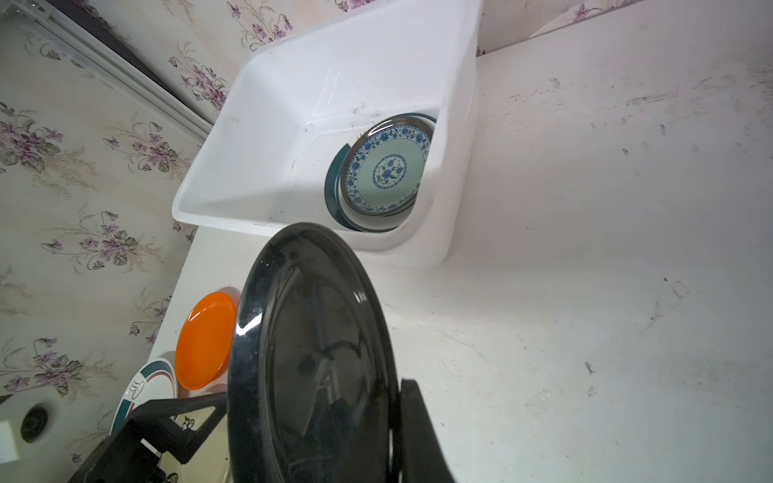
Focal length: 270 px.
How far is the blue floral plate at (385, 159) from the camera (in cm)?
40.2
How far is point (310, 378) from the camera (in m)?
0.130
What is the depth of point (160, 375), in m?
0.506
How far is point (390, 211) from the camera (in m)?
0.368
